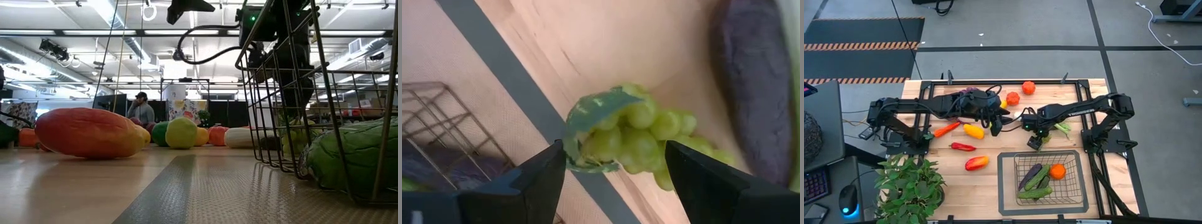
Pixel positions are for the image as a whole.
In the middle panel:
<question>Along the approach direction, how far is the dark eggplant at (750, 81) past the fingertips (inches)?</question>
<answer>Approximately 1.0 inches</answer>
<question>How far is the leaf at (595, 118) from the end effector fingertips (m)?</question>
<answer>Approximately 0.025 meters</answer>
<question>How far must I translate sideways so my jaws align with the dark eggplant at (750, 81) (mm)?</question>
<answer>80 millimeters to the right</answer>
